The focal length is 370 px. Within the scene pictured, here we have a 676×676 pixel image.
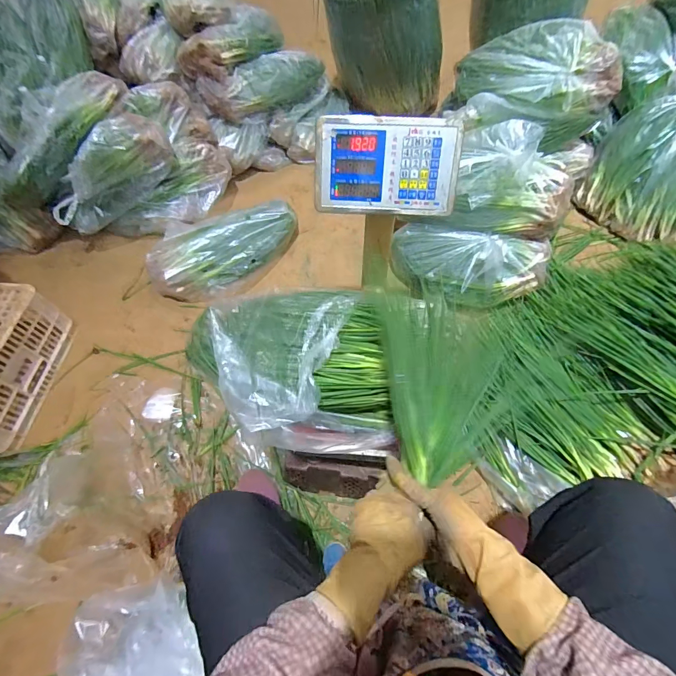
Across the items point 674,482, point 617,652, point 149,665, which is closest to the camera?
point 617,652

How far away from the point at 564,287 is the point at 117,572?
3.860ft

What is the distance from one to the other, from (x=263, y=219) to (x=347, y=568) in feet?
3.228

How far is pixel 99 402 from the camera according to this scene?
37.08 inches

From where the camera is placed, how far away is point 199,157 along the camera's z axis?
3.793 ft

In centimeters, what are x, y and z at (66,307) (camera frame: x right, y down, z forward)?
(-77.3, -8.6, 104.3)

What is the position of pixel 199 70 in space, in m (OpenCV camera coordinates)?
(-0.433, -0.837, 1.144)

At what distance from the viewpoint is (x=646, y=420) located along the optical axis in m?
0.789

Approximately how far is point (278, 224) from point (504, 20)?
1.093 meters

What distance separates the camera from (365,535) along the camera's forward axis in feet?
1.212

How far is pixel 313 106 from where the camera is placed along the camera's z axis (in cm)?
137.5

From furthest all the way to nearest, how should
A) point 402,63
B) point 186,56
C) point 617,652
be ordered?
point 402,63 → point 186,56 → point 617,652

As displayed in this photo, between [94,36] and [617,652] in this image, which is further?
[94,36]

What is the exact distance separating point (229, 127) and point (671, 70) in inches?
56.26

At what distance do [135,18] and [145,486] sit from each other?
1.358m

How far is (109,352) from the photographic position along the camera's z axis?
997 mm

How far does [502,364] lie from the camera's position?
887mm

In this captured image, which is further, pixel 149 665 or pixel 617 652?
pixel 149 665

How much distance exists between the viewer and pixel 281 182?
1.306 metres

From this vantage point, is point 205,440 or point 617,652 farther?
point 205,440

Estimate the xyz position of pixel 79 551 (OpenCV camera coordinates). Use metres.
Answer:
(-0.501, 0.415, 0.710)

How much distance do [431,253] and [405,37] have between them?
768 millimetres

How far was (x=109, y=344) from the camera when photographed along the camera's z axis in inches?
39.75
